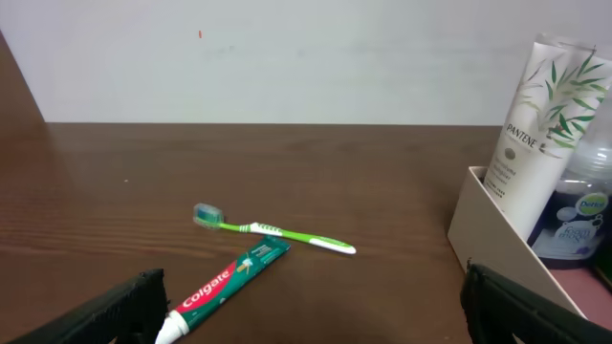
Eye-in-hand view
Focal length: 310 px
If the white tube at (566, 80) is pushed straight away from the toothpaste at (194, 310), which way does the white tube slide in the image, right or left?
Right
If this photo were rotated a full 360 degrees, would the toothpaste end up to the left or right of the bottle at (572, 228)?
Left
Swinging the camera to the left, is the white tube lost from view earlier or later than the middle of the current shot?
Earlier
If the photo is cropped starting at the upper edge, would the bottle at (572, 228) be removed before the toothpaste?
Yes
